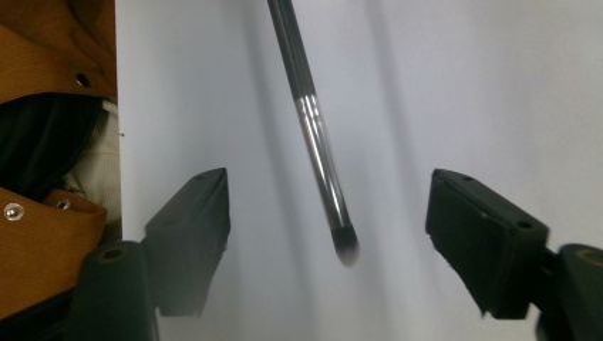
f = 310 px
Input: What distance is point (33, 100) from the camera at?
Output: 22.1cm
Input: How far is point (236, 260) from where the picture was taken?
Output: 16.7cm
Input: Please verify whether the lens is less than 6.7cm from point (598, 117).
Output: No
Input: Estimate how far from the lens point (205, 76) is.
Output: 17.4cm
